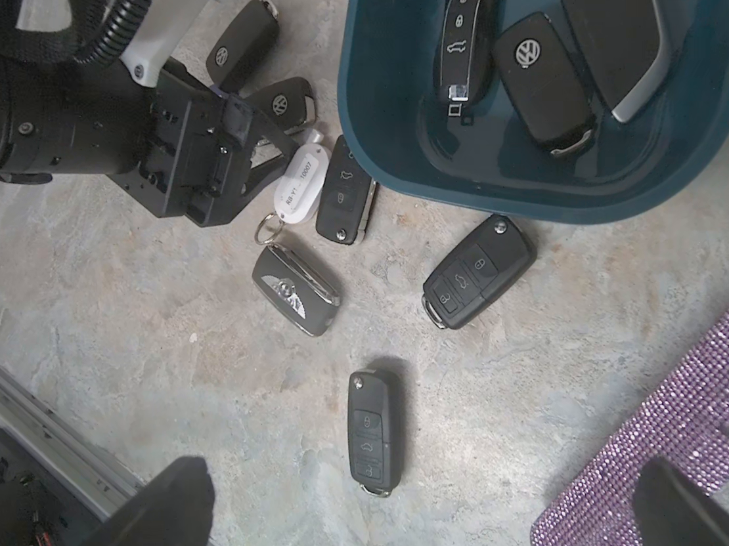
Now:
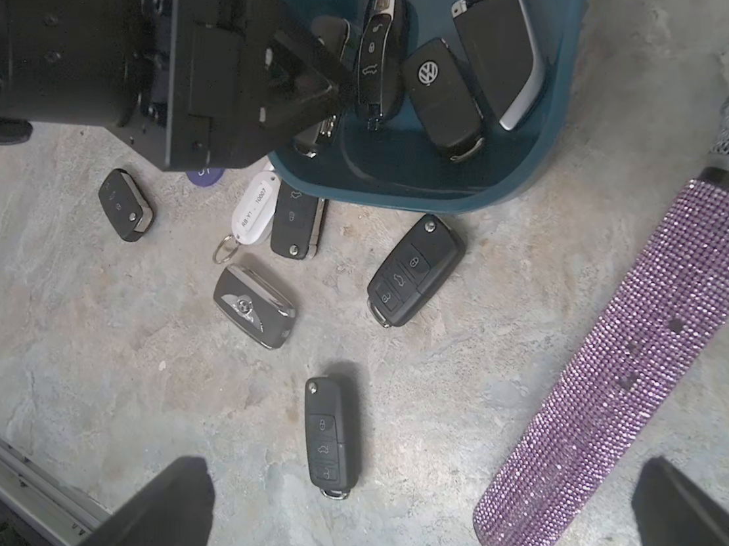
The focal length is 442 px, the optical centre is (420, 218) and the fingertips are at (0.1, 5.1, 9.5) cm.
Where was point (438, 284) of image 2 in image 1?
[503, 289]
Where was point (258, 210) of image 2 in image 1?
[303, 188]
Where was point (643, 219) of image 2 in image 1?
out of view
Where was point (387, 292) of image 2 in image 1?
[447, 293]
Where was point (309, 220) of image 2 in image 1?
[359, 204]
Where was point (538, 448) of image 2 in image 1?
[615, 482]
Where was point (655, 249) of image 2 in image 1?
out of view
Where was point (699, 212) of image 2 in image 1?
out of view
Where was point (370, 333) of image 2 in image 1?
[420, 330]
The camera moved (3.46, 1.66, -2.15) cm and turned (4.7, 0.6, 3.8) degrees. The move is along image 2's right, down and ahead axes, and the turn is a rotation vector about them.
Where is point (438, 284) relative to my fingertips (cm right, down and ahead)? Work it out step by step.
In image 1: (503, 289)
Lens distortion: small
Corrected for the turn = (503, 289) rotated by (-4.7, -0.6, -3.8) degrees = (505, 321)
Parallax in x = 505 - 438 = 67 px
Pixels from centre = 505 - 420 = 85 px
Depth = (focal length * move right - pixels from centre * move ahead) / parallax = (442 * 3.46 - 85 * (-2.15)) / 67 = (1529.32 - (-182.75)) / 67 = 1712.07 / 67 = 25.6 cm
Right of the camera ~ 1.0 cm
Down from the camera ~ 3.5 cm
Offset = (right, down, depth) - fingertips = (1.0, 3.5, 25.6) - (0.1, 5.1, 9.5) = (0.9, -1.6, 16.1) cm
Would the fingertips close on that exact spot? no
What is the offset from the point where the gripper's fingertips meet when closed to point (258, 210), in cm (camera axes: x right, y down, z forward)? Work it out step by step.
In image 1: (303, 188)
Lens distortion: small
Corrected for the turn = (303, 188) rotated by (-4.7, -0.6, -3.8) degrees = (298, 232)
Parallax in x = 298 - 258 = 40 px
Pixels from centre = 298 - 420 = -122 px
Depth = (focal length * move right - pixels from centre * move ahead) / parallax = (442 * 3.46 - (-122) * (-2.15)) / 40 = (1529.32 - 262.3) / 40 = 1267.02 / 40 = 31.7 cm
Right of the camera = (x - centre x) * depth / focal length = (258 - 420) * 31.7 / 442 = -11.6 cm
Down from the camera = (y - centre y) * depth / focal length = (210 - 218) * 31.7 / 442 = -0.6 cm
Offset = (right, down, depth) - fingertips = (-11.6, -0.6, 31.7) - (0.1, 5.1, 9.5) = (-11.7, -5.7, 22.2) cm
Would the fingertips close on that exact spot? no
